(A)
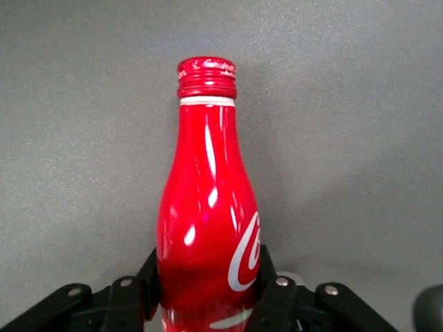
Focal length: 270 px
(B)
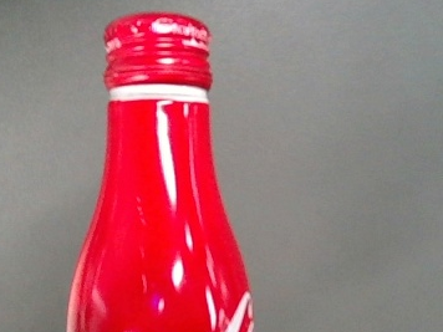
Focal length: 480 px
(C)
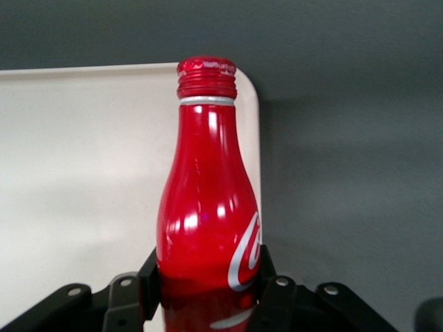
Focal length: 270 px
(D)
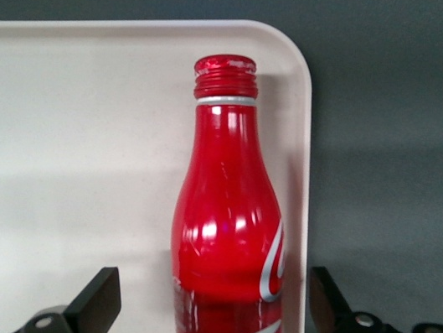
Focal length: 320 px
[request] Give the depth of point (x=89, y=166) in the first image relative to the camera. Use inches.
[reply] 6.1 inches
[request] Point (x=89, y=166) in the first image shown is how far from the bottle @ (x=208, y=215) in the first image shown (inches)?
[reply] 3.5 inches
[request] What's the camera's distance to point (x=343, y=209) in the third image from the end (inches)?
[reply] 15.6 inches
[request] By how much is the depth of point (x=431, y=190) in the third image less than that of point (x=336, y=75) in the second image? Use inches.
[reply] 6.3 inches
